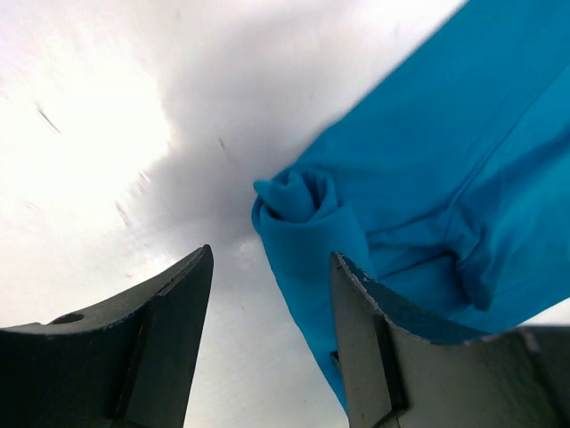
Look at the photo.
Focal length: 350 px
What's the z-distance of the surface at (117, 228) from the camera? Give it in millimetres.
186

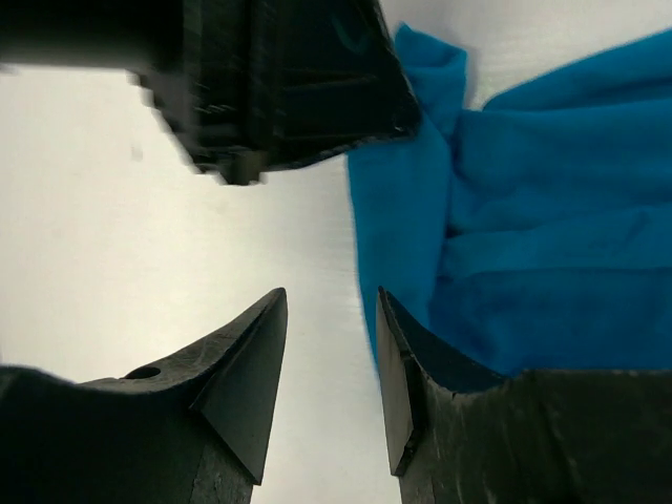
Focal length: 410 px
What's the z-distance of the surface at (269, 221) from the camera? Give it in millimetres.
228

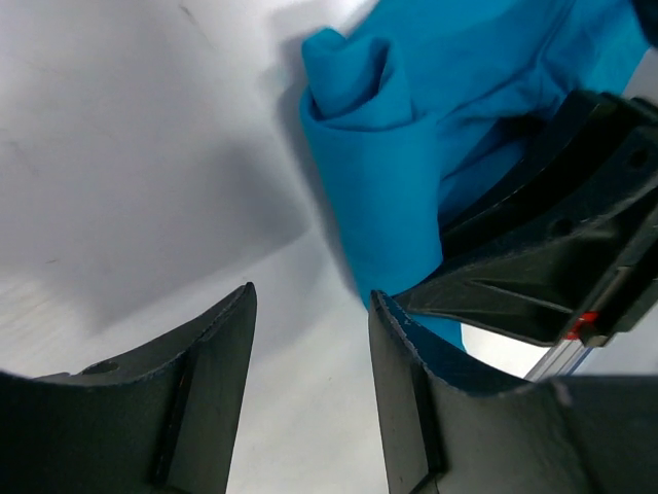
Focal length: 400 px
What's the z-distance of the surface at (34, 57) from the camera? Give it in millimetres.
108

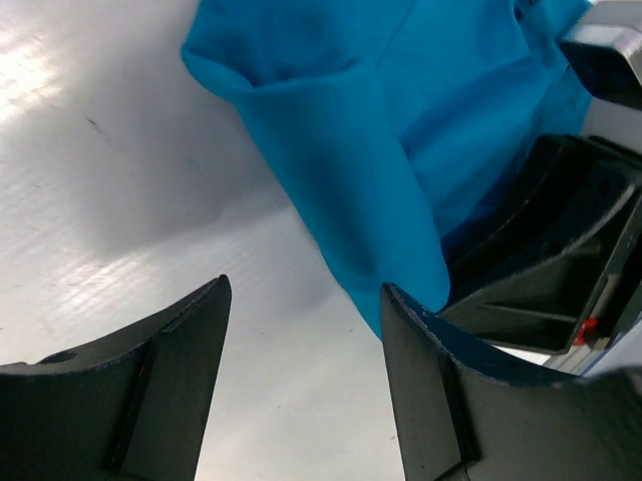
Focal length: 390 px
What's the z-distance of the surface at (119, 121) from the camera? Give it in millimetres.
143

